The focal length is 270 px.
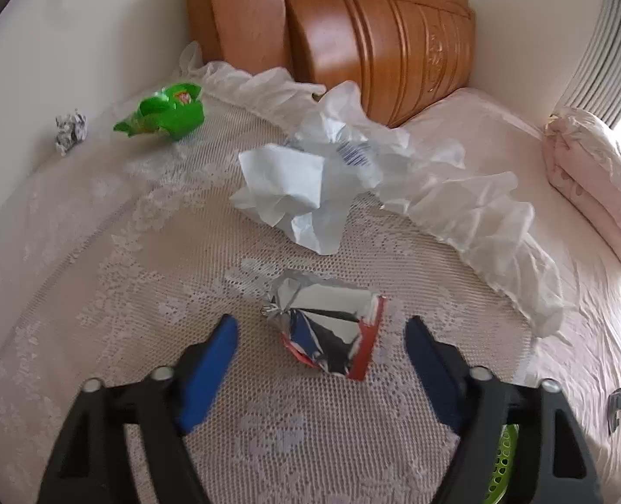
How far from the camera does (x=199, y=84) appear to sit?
29.4 centimetres

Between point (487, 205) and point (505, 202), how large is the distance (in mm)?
20

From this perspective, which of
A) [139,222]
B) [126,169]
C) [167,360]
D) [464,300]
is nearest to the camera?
[167,360]

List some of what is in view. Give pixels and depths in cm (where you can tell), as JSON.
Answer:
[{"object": "torn red-and-silver foil wrapper", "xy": [329, 332], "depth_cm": 10.8}, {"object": "crumpled white paper wad", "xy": [298, 188], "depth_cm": 11.2}, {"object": "green snack bag", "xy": [164, 113], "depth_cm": 18.6}, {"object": "small crumpled foil ball", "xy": [69, 130]}, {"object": "white ruffled frill", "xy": [477, 205], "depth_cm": 16.9}]

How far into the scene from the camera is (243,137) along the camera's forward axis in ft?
0.73

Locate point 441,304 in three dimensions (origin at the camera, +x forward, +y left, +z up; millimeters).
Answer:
(147, -79, -32)

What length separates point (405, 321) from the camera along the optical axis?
14.1 centimetres

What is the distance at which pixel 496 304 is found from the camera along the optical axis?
0.478 feet

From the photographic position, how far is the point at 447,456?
99mm

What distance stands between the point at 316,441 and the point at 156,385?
85 millimetres

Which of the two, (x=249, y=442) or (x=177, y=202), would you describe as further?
(x=177, y=202)

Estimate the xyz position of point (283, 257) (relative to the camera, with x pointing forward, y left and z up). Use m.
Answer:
(0.161, 0.016, -0.003)

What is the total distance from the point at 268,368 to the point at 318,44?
49.4cm

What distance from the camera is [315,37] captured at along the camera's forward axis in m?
0.36

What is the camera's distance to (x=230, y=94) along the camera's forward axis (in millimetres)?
260

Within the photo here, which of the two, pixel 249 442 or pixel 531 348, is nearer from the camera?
pixel 249 442

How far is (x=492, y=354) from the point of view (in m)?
0.13

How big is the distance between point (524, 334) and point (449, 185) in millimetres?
125
